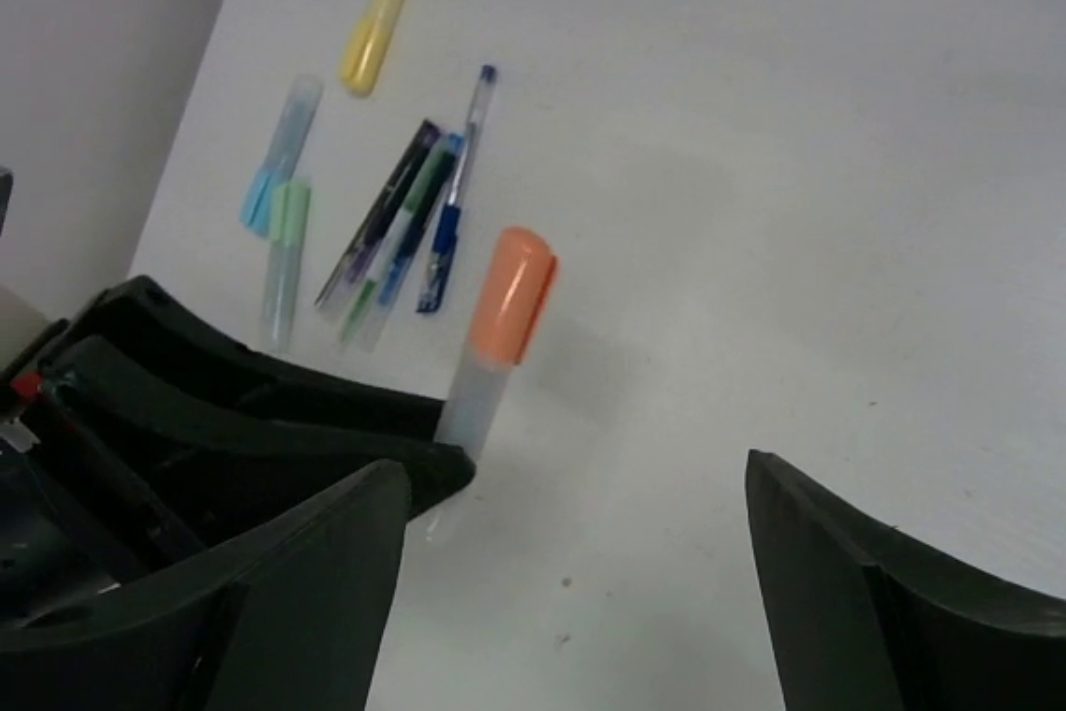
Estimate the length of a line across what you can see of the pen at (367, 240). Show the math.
True size ≈ 14.3 cm
Edge pixels: (323, 314), (436, 126)
Apparent size = sqrt((436 - 323)^2 + (314 - 126)^2) = 219 px
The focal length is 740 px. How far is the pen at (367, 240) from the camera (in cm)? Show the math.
Depth = focal length * true size / apparent size = 740 * 14.3 / 219 = 48.3 cm
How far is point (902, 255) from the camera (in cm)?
29.3
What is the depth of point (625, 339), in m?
0.358
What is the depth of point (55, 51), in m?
0.593
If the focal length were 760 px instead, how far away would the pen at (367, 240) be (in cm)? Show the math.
Depth = focal length * true size / apparent size = 760 * 14.3 / 219 = 49.6 cm
